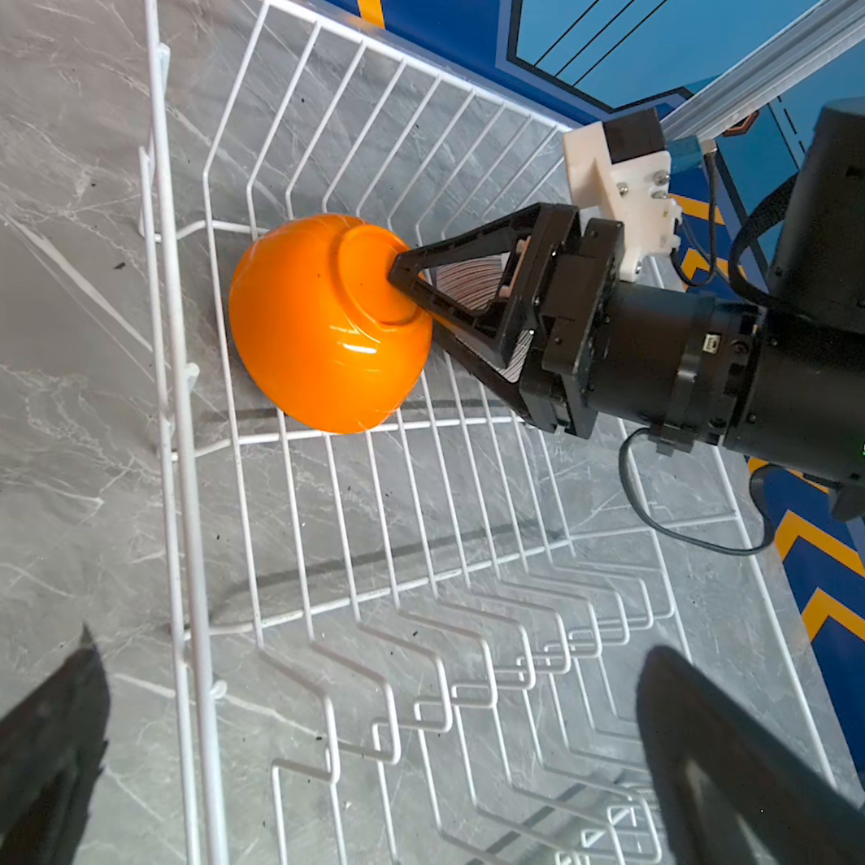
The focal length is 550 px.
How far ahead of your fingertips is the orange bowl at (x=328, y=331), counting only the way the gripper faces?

About 0.175 meters

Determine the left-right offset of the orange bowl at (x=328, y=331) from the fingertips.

0.020 meters to the left

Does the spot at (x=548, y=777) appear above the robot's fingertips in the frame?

No

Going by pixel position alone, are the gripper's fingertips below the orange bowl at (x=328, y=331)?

Yes

